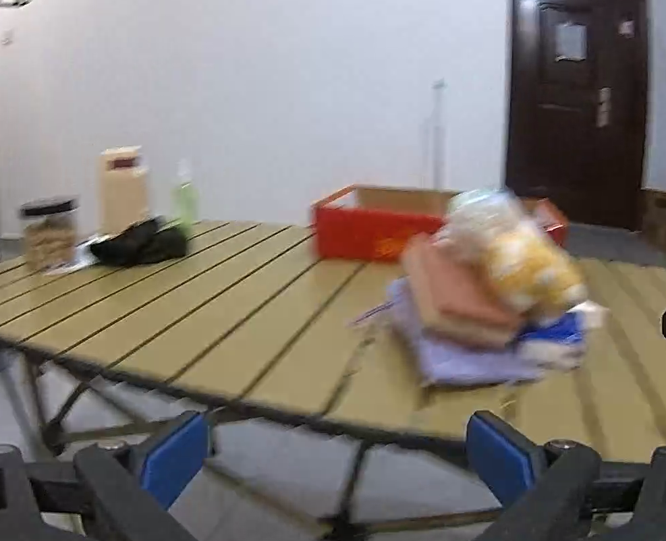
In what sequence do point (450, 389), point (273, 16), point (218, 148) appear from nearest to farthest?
1. point (450, 389)
2. point (273, 16)
3. point (218, 148)

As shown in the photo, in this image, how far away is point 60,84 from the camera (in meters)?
2.281

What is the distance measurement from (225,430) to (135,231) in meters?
0.623

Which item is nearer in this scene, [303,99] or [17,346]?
[17,346]

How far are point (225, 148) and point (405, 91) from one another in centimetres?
78.6

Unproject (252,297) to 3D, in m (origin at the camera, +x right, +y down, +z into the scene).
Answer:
(-0.085, 0.028, 0.525)

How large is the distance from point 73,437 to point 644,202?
4151mm

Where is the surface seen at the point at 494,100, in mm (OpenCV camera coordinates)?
(578, -617, 1684)

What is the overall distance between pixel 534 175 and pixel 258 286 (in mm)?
3720

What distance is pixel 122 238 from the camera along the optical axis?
0.639m

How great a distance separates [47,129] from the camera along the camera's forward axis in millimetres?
2392

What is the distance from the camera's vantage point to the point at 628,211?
356.1cm

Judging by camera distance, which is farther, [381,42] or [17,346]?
[381,42]

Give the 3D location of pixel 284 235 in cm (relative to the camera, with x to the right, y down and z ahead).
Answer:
(-7.8, -5.7, 80.7)

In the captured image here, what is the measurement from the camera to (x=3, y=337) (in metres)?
0.412

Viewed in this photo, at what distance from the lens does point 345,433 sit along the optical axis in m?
0.307

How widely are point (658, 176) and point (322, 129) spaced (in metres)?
3.045

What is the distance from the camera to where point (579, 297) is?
364 mm

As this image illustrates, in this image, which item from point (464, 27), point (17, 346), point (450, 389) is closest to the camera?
point (450, 389)

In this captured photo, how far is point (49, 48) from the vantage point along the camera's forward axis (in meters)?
2.256

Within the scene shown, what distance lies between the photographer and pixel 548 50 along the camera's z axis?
11.341 ft

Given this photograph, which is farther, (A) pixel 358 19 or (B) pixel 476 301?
(A) pixel 358 19

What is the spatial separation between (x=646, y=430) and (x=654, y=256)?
3.279 m
